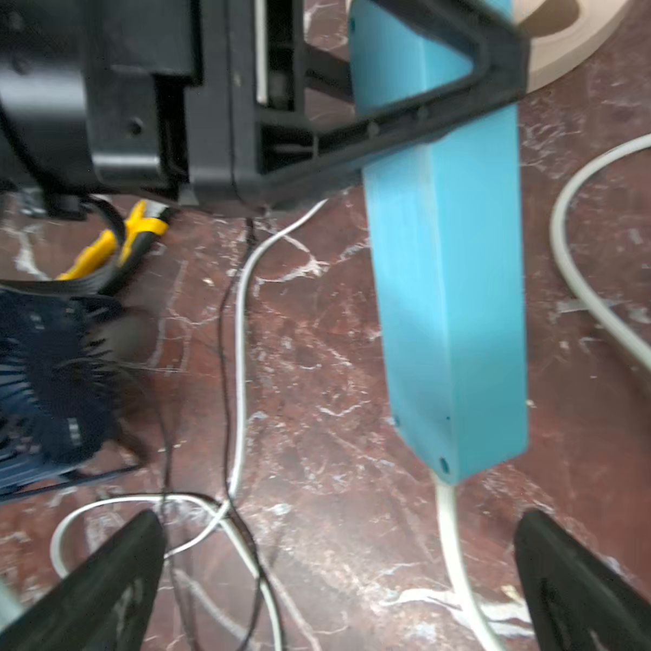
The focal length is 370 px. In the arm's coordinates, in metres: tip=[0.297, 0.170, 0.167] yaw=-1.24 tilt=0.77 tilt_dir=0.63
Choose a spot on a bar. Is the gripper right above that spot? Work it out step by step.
Bar: at (446, 293)
Where the gripper would land: (404, 468)
Error right in the picture ≈ 0.030 m
Error up in the picture ≈ 0.059 m
Picture right, in the arm's axes = (cos(yaw), sin(yaw)) = (cos(-1.24), sin(-1.24)) = (0.325, -0.946)
Picture up, in the arm's axes = (-sin(yaw), cos(yaw)) = (0.946, 0.325)
Move = error right × picture right + error up × picture up = 0.030 × (0.325, -0.946) + 0.059 × (0.946, 0.325) = (0.066, -0.009) m
New position = tip + move = (0.297, 0.170) + (0.066, -0.009) = (0.363, 0.161) m
Length of the move = √(0.066² + (-0.009)²) = 0.067 m
Lined up (within 0.02 m)? 0.067 ≥ 0.02, so no
